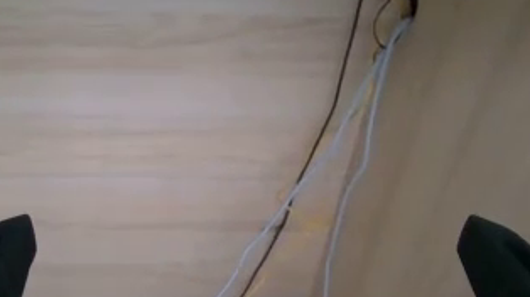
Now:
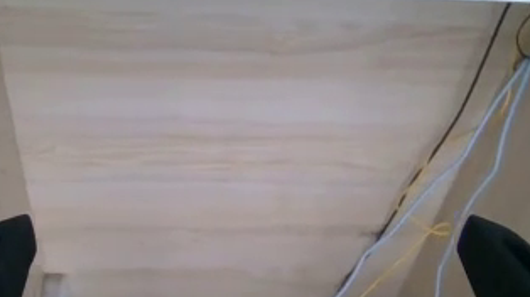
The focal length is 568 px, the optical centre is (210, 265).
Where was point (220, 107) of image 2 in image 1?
[89, 101]
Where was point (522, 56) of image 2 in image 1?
[379, 46]
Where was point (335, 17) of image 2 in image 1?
[188, 11]
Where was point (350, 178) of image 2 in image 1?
[237, 172]
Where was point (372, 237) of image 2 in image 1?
[272, 232]
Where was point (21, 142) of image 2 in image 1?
out of view
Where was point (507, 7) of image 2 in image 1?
out of view
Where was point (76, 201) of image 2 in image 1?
out of view
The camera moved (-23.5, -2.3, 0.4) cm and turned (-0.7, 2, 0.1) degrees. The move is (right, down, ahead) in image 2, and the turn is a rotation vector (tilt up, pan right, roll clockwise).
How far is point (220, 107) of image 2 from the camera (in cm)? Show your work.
Same point in image 1: (89, 101)
Lens distortion: small
Without the rotation = (89, 101) rotated by (0.7, -2, -0.1) degrees = (67, 92)
Disparity in x = 67 - 220 = -153 px
Pixels from centre = 67 - 210 = -143 px
Depth = (focal length * move right - pixels from centre * move ahead) / disparity = (568 * (-23.5) - (-143) * 0.4) / (-153) = (-13348 - (-57.2)) / (-153) = -13290.8 / (-153) = 86.9 cm
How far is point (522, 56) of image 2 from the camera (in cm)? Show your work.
Same point in image 1: (379, 46)
Lens distortion: small
Without the rotation = (379, 46) rotated by (0.7, -2, -0.1) degrees = (358, 40)
Disparity in x = 358 - 522 = -164 px
Pixels from centre = 358 - 210 = 148 px
Depth = (focal length * move right - pixels from centre * move ahead) / disparity = (568 * (-23.5) - 148 * 0.4) / (-164) = (-13348 - 59.2) / (-164) = -13407.2 / (-164) = 81.8 cm
